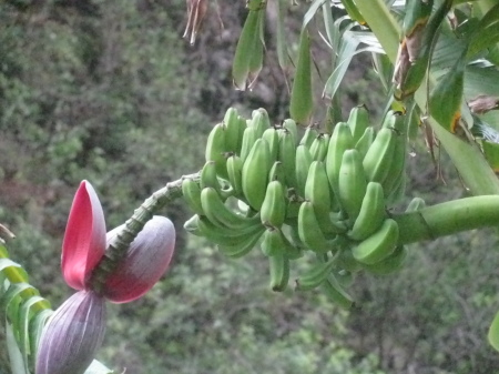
Q: The unripe banana at (397, 157) or the green leaf at (302, 83), which one's closer?
A: unripe banana
Q: Quick one: depth of the point at (358, 121)? In meters, please.
A: 1.96
Q: Give me the depth of the bunch of green banana at (304, 195). In meters, please.
A: 1.90
Q: Compute the depth of the point at (256, 181) in camera coordinates. In meters, please.
A: 1.89
Q: From where this photo was taken, how far away is the banana stem at (135, 229)? In meters, please.
A: 1.99
Q: What's the range from the camera to the banana flower bud at (115, 281)? In meters, please.
A: 2.05
Q: From where this photo was taken, how far away is the pink bract at (83, 238)? In meters, please.
A: 2.00
